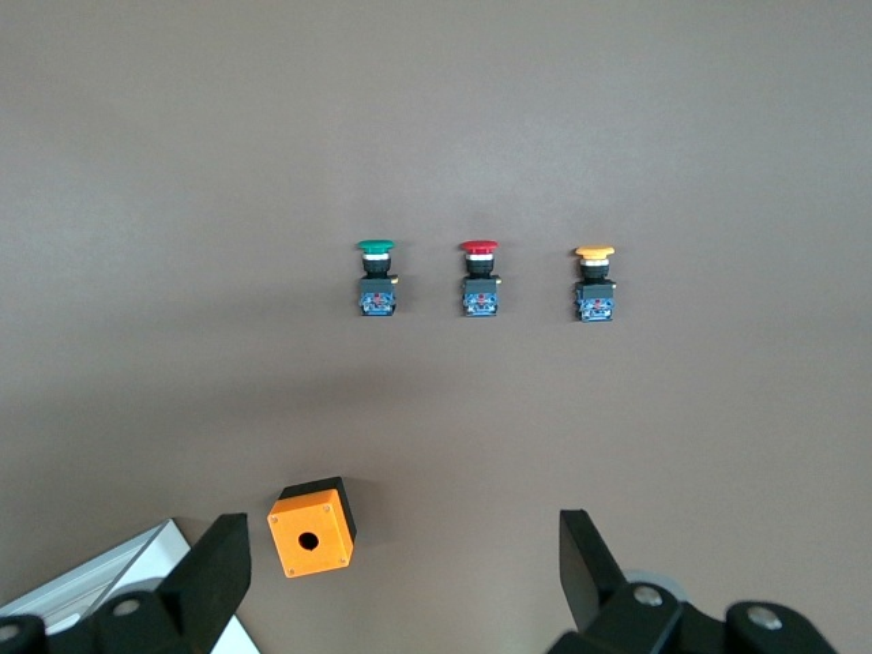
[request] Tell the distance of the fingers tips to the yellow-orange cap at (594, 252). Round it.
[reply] Around 44 centimeters, I'd say.
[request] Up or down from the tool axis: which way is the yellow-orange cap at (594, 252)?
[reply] In the tool frame, the vertical direction toward the yellow-orange cap at (594, 252) is up.
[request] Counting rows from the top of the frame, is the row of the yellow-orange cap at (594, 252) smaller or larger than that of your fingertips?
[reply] The row number is smaller for the yellow-orange cap at (594, 252).
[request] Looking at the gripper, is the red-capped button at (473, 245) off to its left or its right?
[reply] Looks like right.
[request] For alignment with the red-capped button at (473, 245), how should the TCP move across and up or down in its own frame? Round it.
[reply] Go 5 centimeters to the right and 10 centimeters up.
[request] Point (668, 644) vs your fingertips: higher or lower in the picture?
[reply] Point (668, 644) is lower in the picture.
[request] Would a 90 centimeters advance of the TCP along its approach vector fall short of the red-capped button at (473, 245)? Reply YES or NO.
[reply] NO
